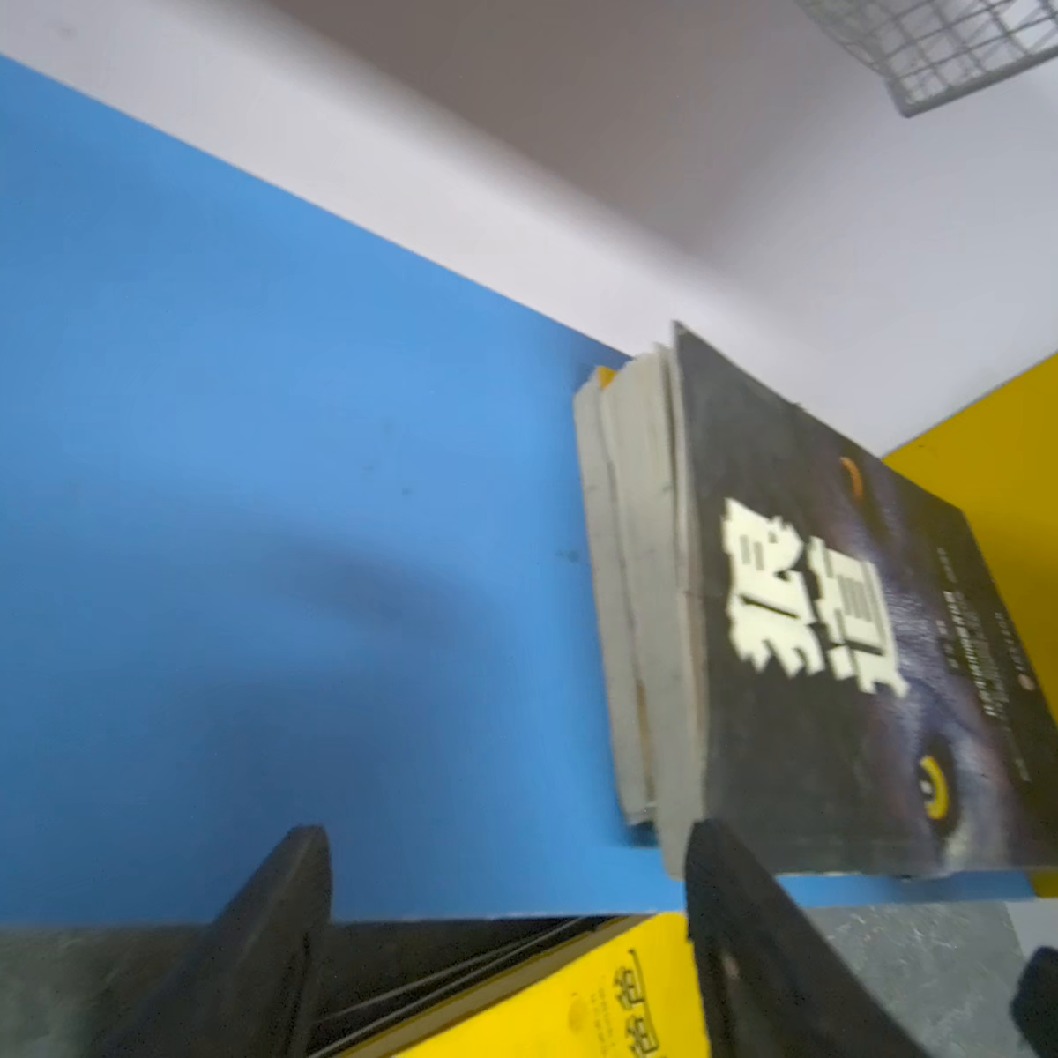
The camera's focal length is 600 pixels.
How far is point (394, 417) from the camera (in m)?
0.19
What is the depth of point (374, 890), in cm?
12.6
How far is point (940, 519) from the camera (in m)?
0.26
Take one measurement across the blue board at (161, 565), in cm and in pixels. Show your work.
Physical size ≈ 21.0 cm
Edge pixels: (161, 134), (161, 920)
Size in the image = 920 - 134 = 786 px
